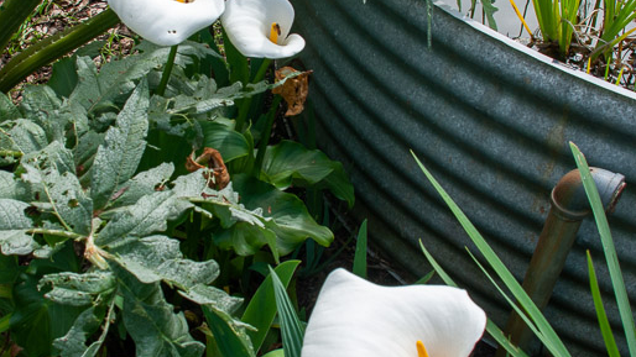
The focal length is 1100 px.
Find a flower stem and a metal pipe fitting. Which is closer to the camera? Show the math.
Flower stem: pixel (266, 134), depth ≈ 154.9 cm
Metal pipe fitting: pixel (557, 246), depth ≈ 134.8 cm
Compare the depths: 134.8 < 154.9
Closer: metal pipe fitting
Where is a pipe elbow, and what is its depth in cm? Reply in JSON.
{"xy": [577, 197], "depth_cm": 128.2}
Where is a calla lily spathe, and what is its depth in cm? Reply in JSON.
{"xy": [386, 351], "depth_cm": 97.1}
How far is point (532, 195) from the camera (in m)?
1.420
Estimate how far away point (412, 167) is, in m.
1.577
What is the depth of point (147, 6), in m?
1.221
